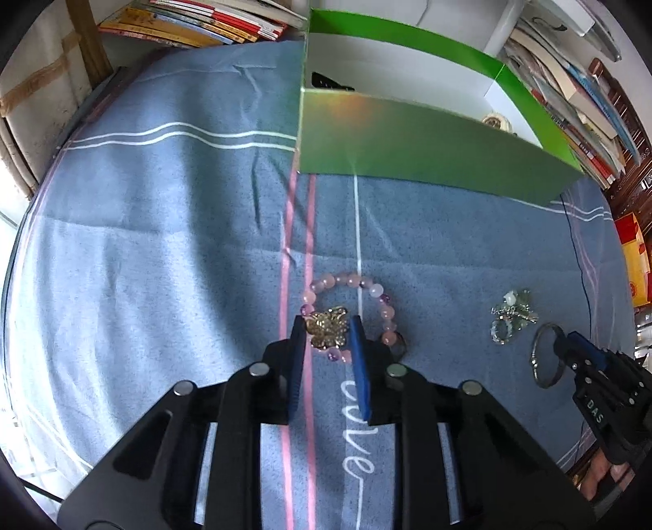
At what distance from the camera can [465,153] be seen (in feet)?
0.474

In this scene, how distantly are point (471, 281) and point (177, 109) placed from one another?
0.302 m

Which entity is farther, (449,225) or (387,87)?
(387,87)

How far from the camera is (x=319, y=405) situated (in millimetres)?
123

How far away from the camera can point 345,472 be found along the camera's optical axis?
10.8cm

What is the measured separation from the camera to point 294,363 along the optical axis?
0.269 ft

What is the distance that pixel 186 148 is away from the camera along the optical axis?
0.165m

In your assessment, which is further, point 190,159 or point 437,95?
point 437,95

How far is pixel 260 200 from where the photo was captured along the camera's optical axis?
0.532 feet

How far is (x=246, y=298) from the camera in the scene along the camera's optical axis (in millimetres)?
139

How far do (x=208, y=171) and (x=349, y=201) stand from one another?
0.106 metres

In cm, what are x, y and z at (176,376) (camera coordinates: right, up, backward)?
(-8.9, -7.0, -11.8)

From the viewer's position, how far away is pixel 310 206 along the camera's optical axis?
164 mm

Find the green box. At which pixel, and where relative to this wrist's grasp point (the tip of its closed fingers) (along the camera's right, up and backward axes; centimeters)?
(428,151), offset (6.9, 10.7, -1.6)

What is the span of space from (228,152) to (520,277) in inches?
10.31

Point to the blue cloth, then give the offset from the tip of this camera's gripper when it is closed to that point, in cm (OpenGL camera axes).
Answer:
(163, 245), offset (-10.9, 4.4, -1.2)

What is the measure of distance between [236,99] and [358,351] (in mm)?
239

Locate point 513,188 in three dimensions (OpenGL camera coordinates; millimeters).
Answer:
(174, 66, -178)
